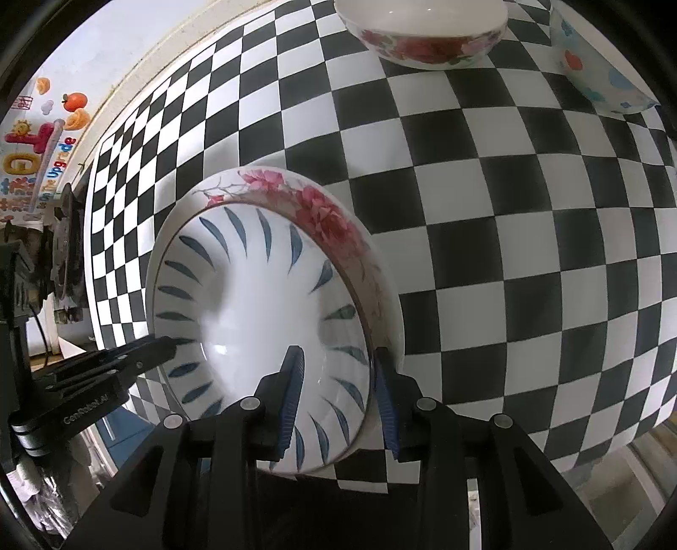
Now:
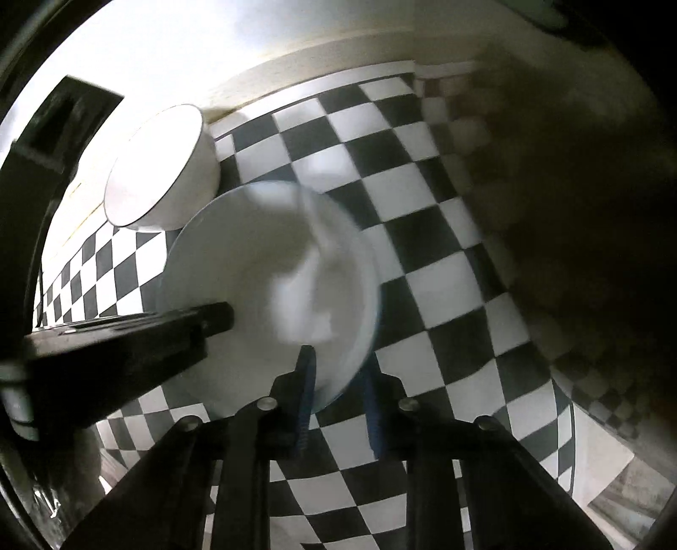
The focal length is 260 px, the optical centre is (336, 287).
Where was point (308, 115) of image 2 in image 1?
out of view
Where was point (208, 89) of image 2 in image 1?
out of view
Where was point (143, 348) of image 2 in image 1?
on the gripper
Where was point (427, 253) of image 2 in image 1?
out of view
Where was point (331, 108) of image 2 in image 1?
out of view
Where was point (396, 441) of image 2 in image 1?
on the gripper
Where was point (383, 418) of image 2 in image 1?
on the gripper
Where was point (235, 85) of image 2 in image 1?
out of view
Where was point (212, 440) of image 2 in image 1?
on the gripper
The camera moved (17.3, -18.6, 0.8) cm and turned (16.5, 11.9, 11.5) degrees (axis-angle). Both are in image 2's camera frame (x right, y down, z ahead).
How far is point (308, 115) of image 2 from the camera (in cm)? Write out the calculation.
Same point in image 1: out of view, so can't triangulate
Estimated depth ~ 17.8 cm
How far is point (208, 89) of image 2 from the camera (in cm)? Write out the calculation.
Same point in image 1: out of view, so can't triangulate
Estimated depth ~ 16.9 cm
